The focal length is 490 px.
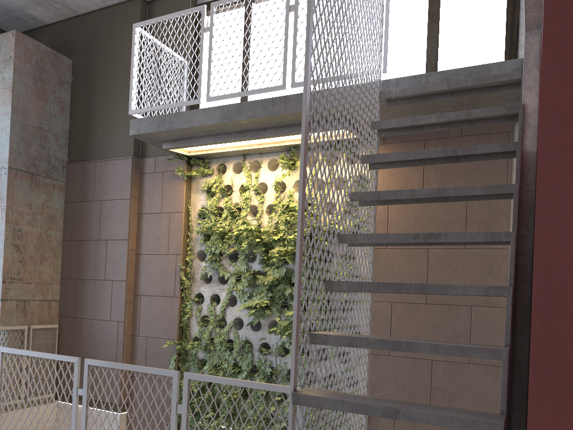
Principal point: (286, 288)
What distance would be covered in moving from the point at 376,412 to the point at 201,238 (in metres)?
3.99

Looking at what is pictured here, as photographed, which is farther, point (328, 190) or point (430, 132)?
point (430, 132)

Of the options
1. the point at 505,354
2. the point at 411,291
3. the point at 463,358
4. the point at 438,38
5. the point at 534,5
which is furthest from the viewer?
the point at 438,38

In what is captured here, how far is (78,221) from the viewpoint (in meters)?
6.38

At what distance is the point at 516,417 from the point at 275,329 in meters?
2.62

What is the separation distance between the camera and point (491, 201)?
13.9ft

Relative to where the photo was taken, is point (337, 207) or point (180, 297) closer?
point (337, 207)

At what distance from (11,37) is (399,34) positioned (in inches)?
179

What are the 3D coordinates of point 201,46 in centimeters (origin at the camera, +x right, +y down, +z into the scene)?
(-80, -230, 465)

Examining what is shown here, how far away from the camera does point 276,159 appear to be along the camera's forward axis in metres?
5.47

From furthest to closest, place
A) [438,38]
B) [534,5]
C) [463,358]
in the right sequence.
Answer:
[438,38] → [463,358] → [534,5]

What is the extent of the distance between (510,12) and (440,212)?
1886 mm

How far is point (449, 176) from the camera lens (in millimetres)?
4399

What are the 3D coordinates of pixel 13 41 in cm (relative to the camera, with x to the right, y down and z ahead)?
(-324, -294, 583)

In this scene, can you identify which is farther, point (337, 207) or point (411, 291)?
point (337, 207)

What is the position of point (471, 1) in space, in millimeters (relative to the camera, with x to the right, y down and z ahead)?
(1725, -2667, 4562)

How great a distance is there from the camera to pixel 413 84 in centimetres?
376

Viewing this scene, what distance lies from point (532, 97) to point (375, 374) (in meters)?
2.64

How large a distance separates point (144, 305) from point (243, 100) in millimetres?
2697

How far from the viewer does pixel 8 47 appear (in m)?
5.87

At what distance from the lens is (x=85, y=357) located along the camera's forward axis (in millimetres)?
6243

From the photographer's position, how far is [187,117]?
15.5ft

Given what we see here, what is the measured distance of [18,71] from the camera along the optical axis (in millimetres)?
5880
